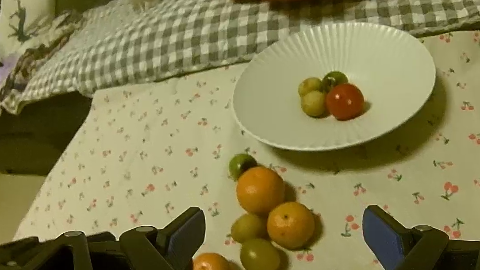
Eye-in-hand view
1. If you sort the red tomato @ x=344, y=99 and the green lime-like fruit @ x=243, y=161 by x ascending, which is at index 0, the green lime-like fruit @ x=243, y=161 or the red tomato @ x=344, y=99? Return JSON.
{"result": "the green lime-like fruit"}
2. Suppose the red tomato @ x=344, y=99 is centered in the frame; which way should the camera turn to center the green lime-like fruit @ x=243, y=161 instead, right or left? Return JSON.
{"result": "left"}
